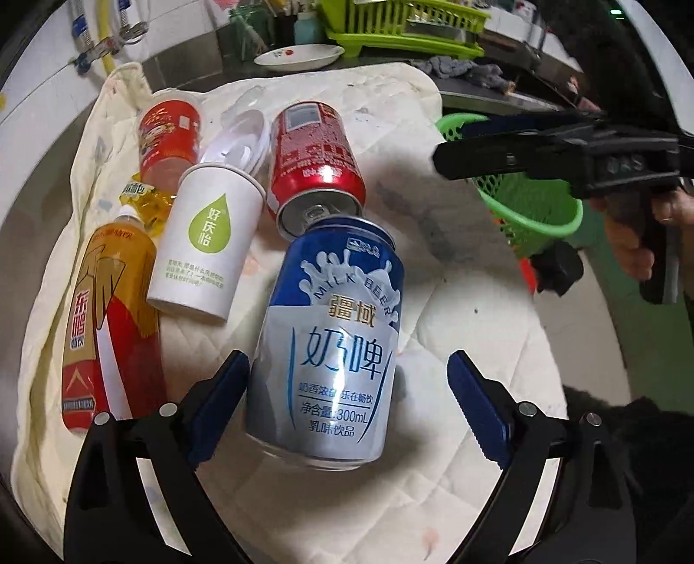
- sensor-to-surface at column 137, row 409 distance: 89mm
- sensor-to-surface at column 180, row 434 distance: 61mm
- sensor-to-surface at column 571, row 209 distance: 304mm
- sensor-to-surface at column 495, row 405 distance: 71mm
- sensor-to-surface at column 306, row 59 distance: 422mm
